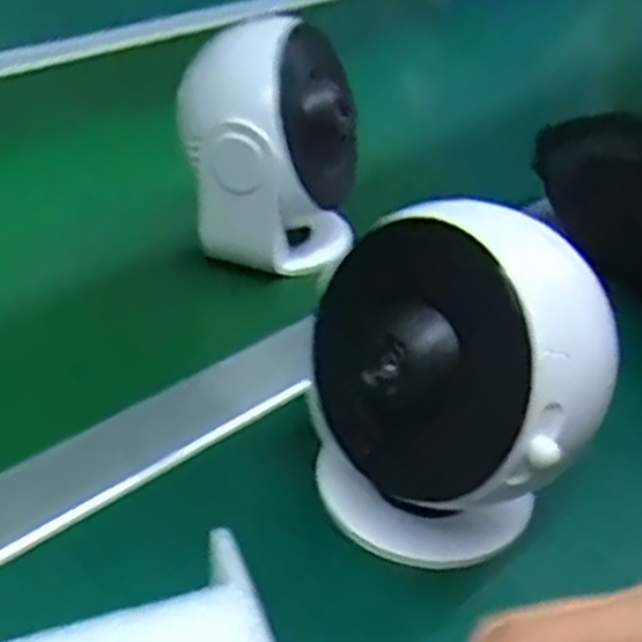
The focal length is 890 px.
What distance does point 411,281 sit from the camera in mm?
298

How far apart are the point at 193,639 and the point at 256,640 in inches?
0.73

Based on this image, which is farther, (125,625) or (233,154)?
(233,154)

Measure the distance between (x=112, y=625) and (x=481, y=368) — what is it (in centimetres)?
13.7

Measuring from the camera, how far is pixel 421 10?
1.509m

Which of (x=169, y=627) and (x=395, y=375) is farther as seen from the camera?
(x=395, y=375)

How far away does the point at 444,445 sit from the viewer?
29.0cm

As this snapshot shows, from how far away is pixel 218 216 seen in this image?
18.13 inches

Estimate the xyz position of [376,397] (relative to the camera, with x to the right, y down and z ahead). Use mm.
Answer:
(19, 26, 300)

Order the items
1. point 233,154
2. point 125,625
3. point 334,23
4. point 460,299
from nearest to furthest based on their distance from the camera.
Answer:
point 125,625 < point 460,299 < point 233,154 < point 334,23

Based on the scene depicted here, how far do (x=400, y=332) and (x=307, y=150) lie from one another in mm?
203

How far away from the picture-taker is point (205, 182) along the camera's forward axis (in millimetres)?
451

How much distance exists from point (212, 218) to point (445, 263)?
7.94 inches

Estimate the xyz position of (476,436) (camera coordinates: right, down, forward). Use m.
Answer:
(0.050, 0.037, 0.284)

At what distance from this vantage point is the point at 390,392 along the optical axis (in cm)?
29.6

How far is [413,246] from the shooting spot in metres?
0.299

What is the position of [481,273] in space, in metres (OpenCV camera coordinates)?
(0.050, -0.015, 0.279)

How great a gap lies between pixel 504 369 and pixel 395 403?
41mm

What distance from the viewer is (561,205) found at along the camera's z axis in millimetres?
635

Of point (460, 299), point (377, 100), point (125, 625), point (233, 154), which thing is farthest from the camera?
point (377, 100)

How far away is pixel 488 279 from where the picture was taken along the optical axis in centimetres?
27.6

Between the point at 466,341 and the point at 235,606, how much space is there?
4.31 inches

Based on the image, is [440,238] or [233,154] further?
[233,154]
